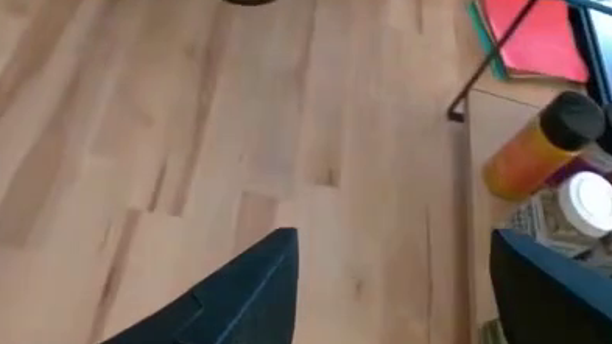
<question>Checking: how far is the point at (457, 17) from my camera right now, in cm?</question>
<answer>About 62.8 cm.</answer>
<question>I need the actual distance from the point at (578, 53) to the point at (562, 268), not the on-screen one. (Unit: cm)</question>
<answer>It comes to 66.8 cm.</answer>
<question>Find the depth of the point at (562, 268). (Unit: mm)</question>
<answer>Looks like 81 mm.</answer>
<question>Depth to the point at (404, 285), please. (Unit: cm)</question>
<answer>The point at (404, 285) sits about 44.1 cm away.</answer>
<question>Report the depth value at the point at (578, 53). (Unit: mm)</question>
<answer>Looks like 641 mm.</answer>
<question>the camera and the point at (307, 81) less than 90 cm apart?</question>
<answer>yes</answer>
